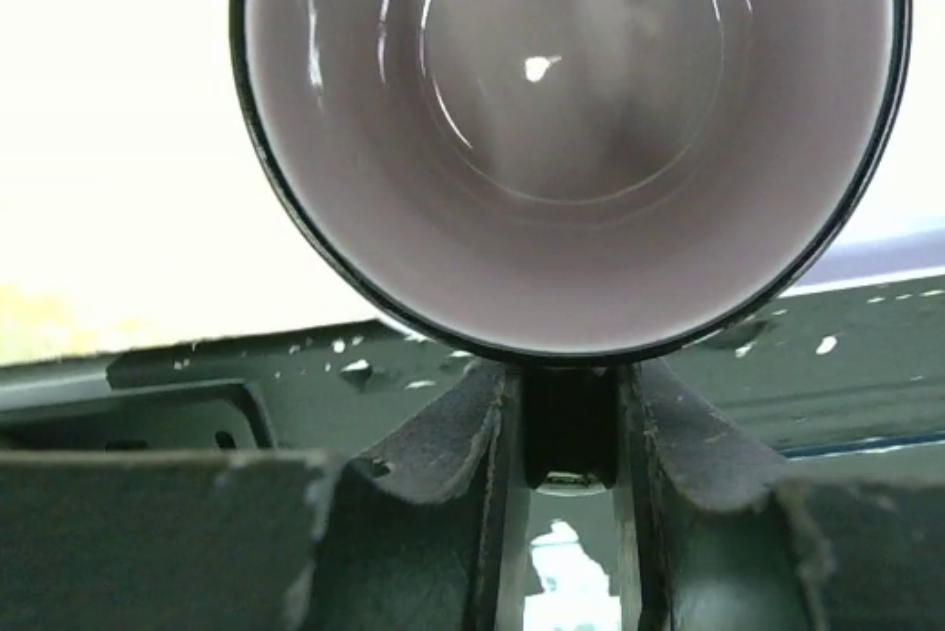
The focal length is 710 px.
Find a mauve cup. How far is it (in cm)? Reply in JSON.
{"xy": [571, 59], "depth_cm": 14.7}
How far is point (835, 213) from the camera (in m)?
0.097
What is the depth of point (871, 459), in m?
0.236
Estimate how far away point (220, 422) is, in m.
0.241
